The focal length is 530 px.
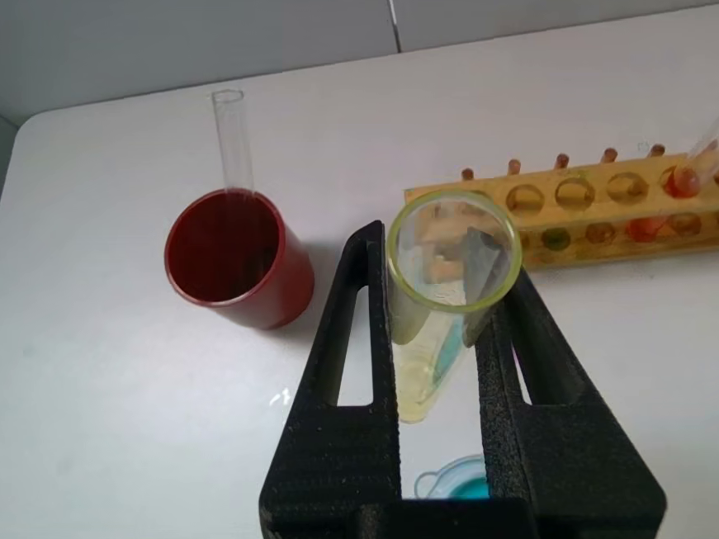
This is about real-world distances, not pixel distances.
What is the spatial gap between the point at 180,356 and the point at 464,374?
0.222 meters

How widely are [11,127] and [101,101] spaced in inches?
4.69

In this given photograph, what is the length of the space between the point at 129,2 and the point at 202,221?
0.196m

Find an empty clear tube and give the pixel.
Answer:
[231,141]

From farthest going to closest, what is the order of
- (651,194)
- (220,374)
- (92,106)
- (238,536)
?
(92,106)
(220,374)
(238,536)
(651,194)

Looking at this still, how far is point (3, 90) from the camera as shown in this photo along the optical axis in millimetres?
517

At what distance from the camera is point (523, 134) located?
17.01 inches

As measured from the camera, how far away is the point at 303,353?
40.8cm

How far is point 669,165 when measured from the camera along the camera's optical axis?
307mm

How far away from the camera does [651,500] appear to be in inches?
2.59

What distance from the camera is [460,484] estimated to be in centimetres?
32.8

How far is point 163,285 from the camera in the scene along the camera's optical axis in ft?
1.488

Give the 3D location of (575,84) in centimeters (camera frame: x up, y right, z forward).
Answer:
(15.6, 18.3, 43.7)

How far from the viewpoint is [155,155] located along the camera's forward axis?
19.87 inches

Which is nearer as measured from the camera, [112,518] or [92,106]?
[112,518]

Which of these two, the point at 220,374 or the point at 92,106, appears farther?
the point at 92,106

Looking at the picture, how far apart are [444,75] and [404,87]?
3.7 centimetres

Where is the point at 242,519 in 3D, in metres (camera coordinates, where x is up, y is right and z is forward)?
(-0.173, -0.081, 0.374)
